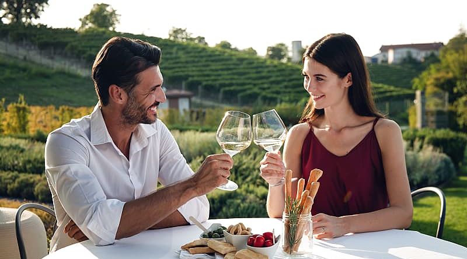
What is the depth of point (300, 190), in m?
1.649
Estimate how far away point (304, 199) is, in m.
1.623
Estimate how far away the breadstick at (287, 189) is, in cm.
168.9
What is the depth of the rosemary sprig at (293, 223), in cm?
161.9
